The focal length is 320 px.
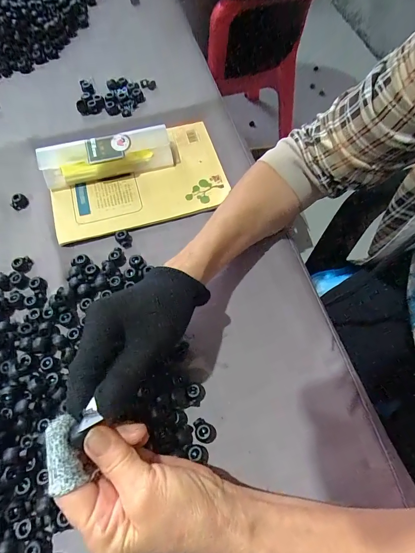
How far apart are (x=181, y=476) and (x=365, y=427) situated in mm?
173

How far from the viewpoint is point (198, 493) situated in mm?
195

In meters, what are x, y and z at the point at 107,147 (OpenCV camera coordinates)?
(-0.117, -0.150, 0.374)

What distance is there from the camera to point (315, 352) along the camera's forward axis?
0.313m

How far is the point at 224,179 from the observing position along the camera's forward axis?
39.6 cm

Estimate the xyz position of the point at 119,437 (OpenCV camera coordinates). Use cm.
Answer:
(-5.8, 10.6, 21.1)

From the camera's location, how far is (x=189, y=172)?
0.402 m

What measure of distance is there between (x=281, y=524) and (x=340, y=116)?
1.108ft

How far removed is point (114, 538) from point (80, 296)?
0.209 m

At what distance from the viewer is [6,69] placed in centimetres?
47.2

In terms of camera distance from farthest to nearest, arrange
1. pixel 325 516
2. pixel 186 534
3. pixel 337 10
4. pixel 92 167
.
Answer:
pixel 337 10
pixel 92 167
pixel 325 516
pixel 186 534

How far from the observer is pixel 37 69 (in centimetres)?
48.7

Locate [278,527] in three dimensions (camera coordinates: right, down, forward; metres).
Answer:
(0.044, 0.157, 0.201)

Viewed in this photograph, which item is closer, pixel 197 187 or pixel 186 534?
pixel 186 534

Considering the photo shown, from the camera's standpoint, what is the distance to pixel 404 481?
261 millimetres

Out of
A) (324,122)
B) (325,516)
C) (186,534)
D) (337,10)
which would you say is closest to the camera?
(186,534)

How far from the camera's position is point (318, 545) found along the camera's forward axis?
7.74 inches

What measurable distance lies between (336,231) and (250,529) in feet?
1.435

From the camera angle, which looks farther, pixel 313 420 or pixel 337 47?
pixel 337 47

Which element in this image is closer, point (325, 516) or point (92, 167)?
point (325, 516)

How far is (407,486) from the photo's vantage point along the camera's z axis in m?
0.258

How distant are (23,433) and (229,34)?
80.5 cm

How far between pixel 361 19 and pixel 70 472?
1.871 m
